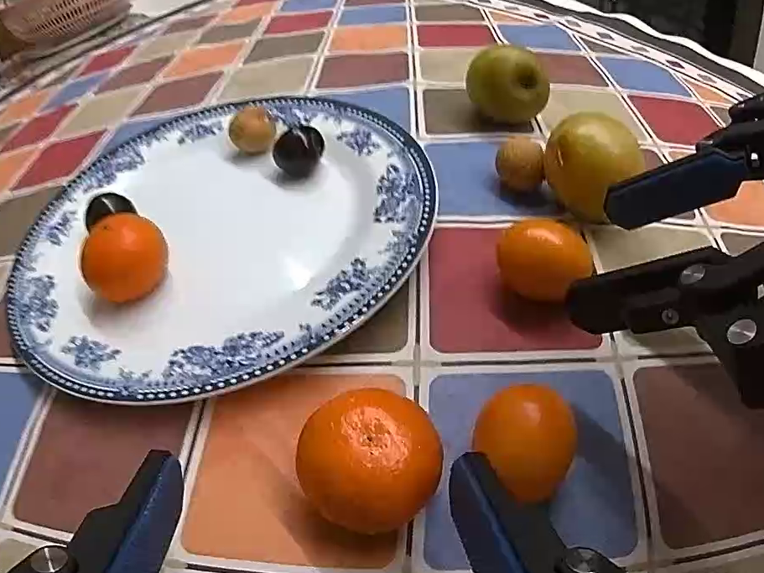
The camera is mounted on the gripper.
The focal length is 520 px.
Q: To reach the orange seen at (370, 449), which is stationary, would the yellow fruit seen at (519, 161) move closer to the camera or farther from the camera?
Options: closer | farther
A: closer
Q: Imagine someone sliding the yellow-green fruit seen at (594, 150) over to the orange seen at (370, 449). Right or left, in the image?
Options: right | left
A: left
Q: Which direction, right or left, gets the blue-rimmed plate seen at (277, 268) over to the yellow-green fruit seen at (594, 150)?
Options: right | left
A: right
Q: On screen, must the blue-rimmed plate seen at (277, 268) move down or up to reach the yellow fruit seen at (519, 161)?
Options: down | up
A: up
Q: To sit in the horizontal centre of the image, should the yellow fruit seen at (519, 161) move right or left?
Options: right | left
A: left
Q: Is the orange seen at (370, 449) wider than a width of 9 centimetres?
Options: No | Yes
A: No
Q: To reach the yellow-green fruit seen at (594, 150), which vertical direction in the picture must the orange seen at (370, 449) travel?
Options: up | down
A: up
